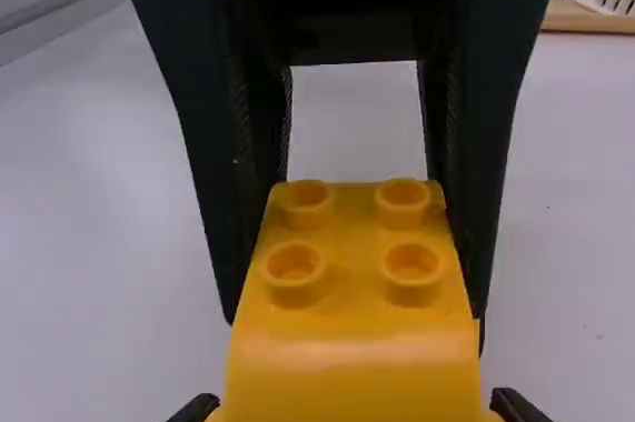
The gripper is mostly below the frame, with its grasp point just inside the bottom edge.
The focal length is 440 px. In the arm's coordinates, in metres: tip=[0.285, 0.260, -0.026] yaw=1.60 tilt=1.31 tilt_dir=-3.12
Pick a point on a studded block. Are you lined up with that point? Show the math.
Studded block: at (353, 344)
Where the gripper would land if lowered straight down: (360, 415)
Error right in the image ≈ -0.001 m
Error up in the image ≈ -0.013 m (as if seen from straight overhead; perspective puts the point's pixel above the landing spot)
Image right, in the arm's axes = (cos(yaw), sin(yaw)) = (cos(1.60), sin(1.60)) = (-0.029, 1.000)
Image up, in the arm's axes = (-sin(yaw), cos(yaw)) = (-1.000, -0.029)
Move = error right × image right + error up × image up = -0.001 × (-0.029, 1.000) + (-0.013) × (-1.000, -0.029) = (0.013, -0.001) m
Goal = tip + move = (0.285, 0.260) + (0.013, -0.001) = (0.298, 0.259) m
Distance to move = √(0.013² + (-0.001)²) = 0.013 m
Lined up (within 0.02 m)? 0.013 < 0.02, so yes
